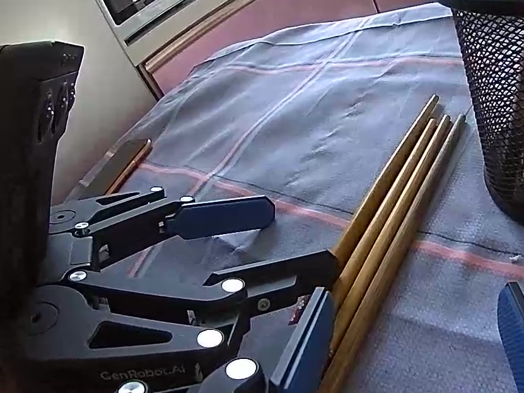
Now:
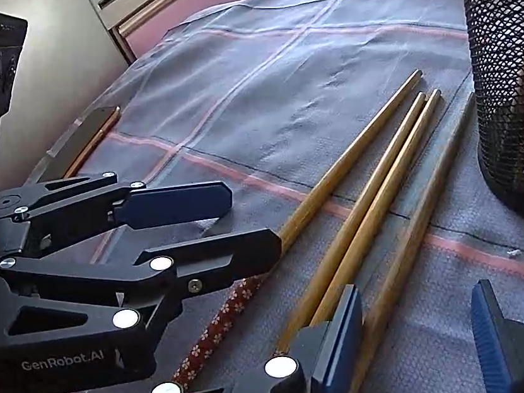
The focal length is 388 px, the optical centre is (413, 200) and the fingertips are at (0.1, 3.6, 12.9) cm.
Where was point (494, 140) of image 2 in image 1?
[496, 157]
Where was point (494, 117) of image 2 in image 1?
[494, 136]
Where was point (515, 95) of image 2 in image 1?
[511, 112]
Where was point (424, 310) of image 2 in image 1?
[433, 311]
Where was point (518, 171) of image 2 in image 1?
[517, 184]
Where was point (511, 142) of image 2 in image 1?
[510, 157]
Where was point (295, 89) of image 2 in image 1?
[316, 120]
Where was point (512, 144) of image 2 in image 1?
[512, 159]
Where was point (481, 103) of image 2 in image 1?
[482, 124]
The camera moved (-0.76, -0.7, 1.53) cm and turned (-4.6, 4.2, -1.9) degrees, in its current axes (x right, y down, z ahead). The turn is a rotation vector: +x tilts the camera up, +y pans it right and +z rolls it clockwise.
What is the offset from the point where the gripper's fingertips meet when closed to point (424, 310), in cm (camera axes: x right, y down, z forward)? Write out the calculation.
Same point in image 1: (433, 311)
Lens distortion: small
Corrected for the turn = (433, 311) rotated by (4.6, -4.2, 1.9) degrees = (401, 278)
Parallax in y = 278 − 310 = -32 px
Pixels from centre = 278 − 200 = 78 px
Depth = (focal length × move down − pixels from centre × move ahead) / parallax = (388 × (-0.7) − 78 × 1.53) / (-32) = (-271.6 − 119.34) / (-32) = -390.94 / (-32) = 12.2 cm
Right of the camera = (x − centre x) × depth / focal length = (424 − 413) × 12.2 / 388 = 0.3 cm
Down from the camera = (y − centre y) × depth / focal length = (310 − 200) × 12.2 / 388 = 3.5 cm
Offset = (right, down, depth) − fingertips = (0.3, 3.5, 12.2) − (0.1, 3.6, 12.9) = (0.2, -0.1, -0.7) cm
Between the fingers? yes
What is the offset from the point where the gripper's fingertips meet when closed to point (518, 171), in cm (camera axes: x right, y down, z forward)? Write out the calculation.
Same point in image 1: (517, 184)
Lens distortion: small
Corrected for the turn = (517, 184) rotated by (4.6, -4.2, 1.9) degrees = (489, 156)
Parallax in x = 489 − 518 = -29 px
Pixels from centre = 489 − 413 = 76 px
Depth = (focal length × move right − pixels from centre × move ahead) / parallax = (388 × (-0.76) − 76 × 1.53) / (-29) = (-294.88 − 116.28) / (-29) = -411.16 / (-29) = 14.2 cm
Right of the camera ≈ 4.0 cm
Down from the camera ≈ -1.1 cm
Offset = (right, down, depth) − fingertips = (4.0, -1.1, 14.2) − (0.1, 3.6, 12.9) = (3.9, -4.7, 1.3) cm
Between the fingers? no
